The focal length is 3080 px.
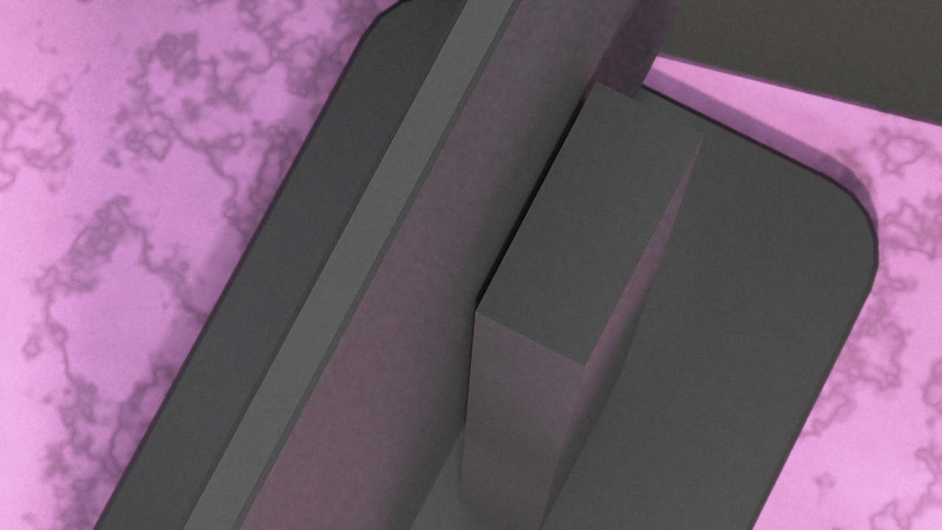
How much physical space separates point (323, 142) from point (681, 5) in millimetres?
152

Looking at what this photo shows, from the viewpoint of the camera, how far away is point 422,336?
0.563 m

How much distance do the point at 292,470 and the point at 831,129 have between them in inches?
19.11

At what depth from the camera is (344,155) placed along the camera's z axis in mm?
913

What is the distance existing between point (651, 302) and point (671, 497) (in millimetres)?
58

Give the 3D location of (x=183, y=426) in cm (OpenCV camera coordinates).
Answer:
(-8.4, 4.7, 89.4)

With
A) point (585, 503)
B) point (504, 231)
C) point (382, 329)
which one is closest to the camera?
point (382, 329)

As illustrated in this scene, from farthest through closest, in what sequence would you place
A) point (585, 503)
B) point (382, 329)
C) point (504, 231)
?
point (585, 503), point (504, 231), point (382, 329)

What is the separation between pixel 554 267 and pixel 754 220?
0.289 meters

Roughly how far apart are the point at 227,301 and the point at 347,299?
1.508 ft

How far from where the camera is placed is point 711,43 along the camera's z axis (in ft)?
4.860

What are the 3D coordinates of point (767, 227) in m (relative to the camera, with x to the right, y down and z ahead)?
(0.088, -0.011, 0.910)

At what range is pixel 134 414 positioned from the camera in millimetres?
905

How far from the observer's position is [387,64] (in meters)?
0.919

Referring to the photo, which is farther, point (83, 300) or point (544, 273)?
point (83, 300)

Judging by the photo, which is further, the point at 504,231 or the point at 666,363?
the point at 666,363

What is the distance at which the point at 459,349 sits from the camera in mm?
655

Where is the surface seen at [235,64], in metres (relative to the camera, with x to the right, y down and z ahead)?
(-0.071, -0.061, 0.929)

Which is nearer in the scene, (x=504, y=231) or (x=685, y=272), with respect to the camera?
(x=504, y=231)

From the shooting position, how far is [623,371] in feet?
2.953

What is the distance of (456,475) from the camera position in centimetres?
89.3

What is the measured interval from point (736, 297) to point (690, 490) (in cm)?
5.9

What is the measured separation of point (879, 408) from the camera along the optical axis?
90.9 centimetres
